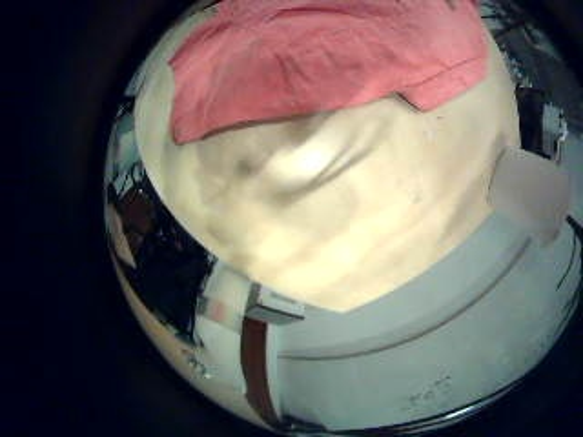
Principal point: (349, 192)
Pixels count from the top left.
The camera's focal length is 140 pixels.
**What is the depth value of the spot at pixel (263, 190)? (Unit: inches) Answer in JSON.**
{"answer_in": 5.8}

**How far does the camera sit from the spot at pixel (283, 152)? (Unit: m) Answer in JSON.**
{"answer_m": 0.135}

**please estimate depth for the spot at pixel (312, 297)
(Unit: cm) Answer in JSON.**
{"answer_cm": 27.8}

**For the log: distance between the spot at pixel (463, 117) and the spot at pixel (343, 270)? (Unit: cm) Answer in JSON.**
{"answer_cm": 33.5}

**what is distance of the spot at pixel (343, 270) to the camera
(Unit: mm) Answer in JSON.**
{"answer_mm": 241}

